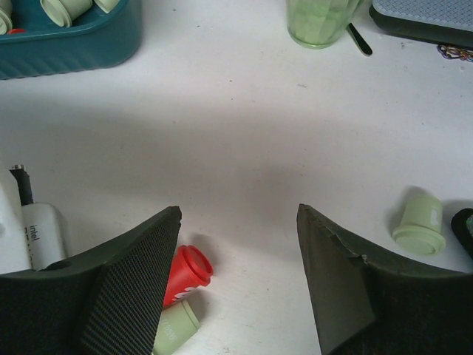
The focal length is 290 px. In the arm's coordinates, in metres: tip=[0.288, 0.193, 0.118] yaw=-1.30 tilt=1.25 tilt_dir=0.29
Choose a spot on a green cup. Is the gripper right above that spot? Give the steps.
Green cup: pixel (417, 234)
Going straight down, the gripper lands at: (237, 245)
Offset right in the picture ≈ 0.139 m
Offset up in the picture ≈ 0.003 m
Picture right, in the arm's axes = (cos(yaw), sin(yaw)) = (cos(-1.30), sin(-1.30)) = (0.267, -0.964)
Picture up, in the arm's axes = (-sin(yaw), cos(yaw)) = (0.964, 0.267)
Move = offset right * picture right + offset up * picture up = 0.139 * (0.267, -0.964) + 0.003 * (0.964, 0.267) = (0.040, -0.133) m
Goal = tip + move = (0.288, 0.193) + (0.040, -0.133) = (0.328, 0.060) m
Distance to move = sqrt(0.040^2 + (-0.133)^2) = 0.139 m
Lined up (within 0.02 m)? 0.139 >= 0.02, so no
